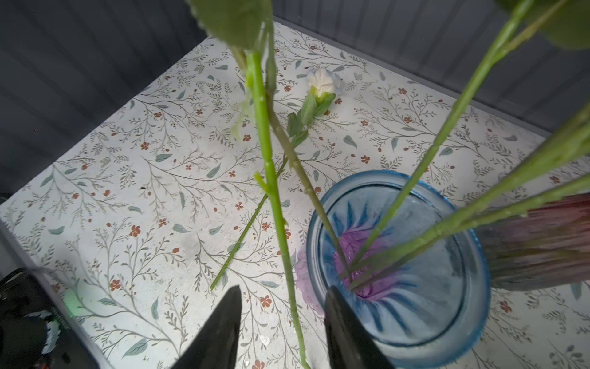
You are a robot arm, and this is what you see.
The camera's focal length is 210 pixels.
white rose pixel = (322, 81)
